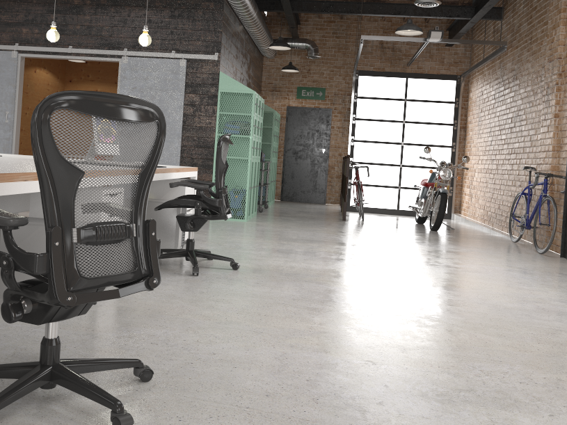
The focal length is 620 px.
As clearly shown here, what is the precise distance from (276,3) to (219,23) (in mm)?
2774

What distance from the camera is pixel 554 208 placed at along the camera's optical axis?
7.20 meters

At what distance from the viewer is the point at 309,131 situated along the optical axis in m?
13.5

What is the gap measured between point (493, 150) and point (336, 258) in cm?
599

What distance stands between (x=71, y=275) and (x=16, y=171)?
107 centimetres

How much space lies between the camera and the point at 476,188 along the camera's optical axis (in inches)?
469

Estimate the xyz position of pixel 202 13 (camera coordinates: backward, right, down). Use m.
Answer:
(-8.49, -1.15, -2.81)

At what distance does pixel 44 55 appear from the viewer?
8.72 m

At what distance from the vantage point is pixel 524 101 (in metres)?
9.22

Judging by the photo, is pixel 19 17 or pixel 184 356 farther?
pixel 19 17

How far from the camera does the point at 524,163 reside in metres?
9.08

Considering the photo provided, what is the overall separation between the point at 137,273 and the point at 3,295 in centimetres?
43

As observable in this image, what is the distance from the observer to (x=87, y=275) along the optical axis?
1.97 m

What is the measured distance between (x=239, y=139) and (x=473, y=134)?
5.66 metres

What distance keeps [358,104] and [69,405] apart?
11.9 m

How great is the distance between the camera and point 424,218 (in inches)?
430

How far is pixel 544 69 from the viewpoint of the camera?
839cm

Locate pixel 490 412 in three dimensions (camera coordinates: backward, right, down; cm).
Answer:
(-245, 78, 76)

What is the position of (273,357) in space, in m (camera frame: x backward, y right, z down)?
(-2.88, -0.05, 0.66)

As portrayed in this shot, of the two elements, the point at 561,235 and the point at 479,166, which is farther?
the point at 479,166

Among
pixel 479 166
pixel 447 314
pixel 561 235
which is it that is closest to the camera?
pixel 447 314

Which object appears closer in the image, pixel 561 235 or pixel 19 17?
pixel 561 235

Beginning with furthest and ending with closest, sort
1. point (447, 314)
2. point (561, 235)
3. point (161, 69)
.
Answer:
point (161, 69) → point (561, 235) → point (447, 314)
